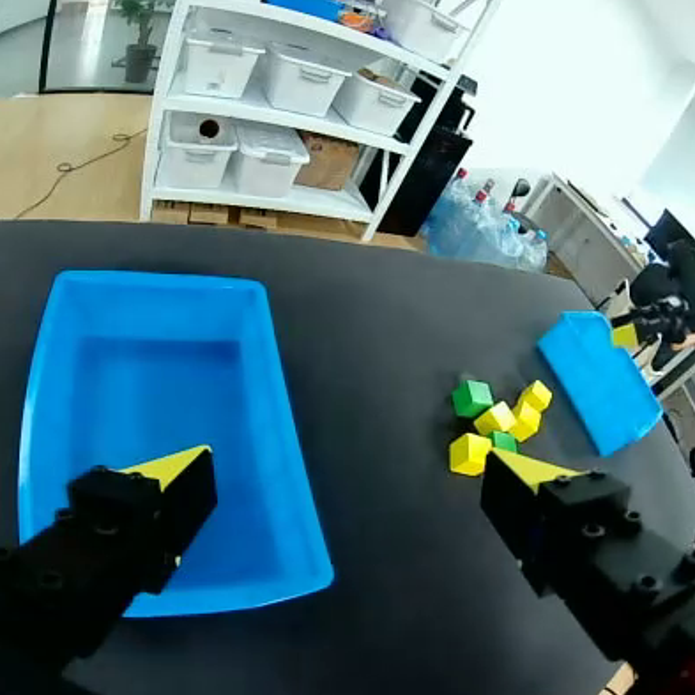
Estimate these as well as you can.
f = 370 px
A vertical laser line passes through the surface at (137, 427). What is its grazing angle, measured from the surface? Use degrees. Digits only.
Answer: 90
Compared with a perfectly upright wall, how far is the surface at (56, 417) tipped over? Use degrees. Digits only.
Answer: 5
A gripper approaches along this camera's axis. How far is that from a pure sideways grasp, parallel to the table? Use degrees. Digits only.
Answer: 46
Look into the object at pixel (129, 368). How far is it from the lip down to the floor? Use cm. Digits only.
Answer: 6.9
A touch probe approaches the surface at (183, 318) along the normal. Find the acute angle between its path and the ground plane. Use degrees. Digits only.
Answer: 2
